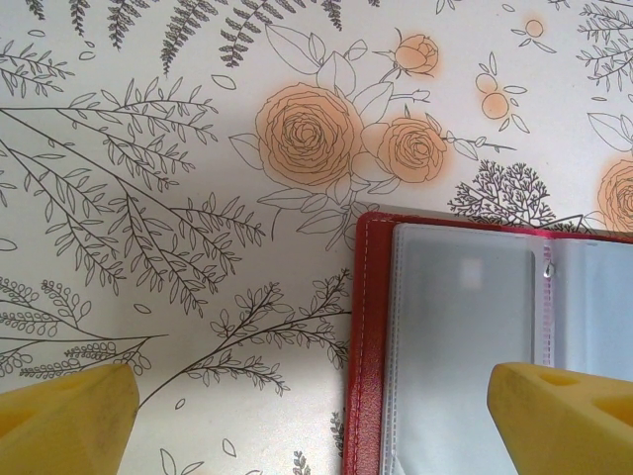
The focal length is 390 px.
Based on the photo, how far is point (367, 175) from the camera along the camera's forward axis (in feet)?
0.480

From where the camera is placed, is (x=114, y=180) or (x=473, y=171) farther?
(x=473, y=171)

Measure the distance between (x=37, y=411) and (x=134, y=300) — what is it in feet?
0.211

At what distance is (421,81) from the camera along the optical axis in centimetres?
15.4

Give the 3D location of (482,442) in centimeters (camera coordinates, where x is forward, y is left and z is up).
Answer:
(14.1, -6.0, -7.6)

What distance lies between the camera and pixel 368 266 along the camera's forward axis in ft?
0.462

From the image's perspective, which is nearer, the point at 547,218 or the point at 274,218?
the point at 274,218

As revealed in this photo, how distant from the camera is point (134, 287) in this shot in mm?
128

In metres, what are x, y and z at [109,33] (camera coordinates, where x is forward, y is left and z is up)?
(0.133, 0.074, 0.072)

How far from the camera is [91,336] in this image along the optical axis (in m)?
0.124

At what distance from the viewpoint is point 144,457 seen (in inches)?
4.86

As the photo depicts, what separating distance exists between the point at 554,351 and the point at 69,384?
157 mm

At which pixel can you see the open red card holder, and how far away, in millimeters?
(367, 346), 139 millimeters

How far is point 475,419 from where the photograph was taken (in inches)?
5.56

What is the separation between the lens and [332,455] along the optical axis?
0.135 meters

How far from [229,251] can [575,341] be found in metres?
0.135
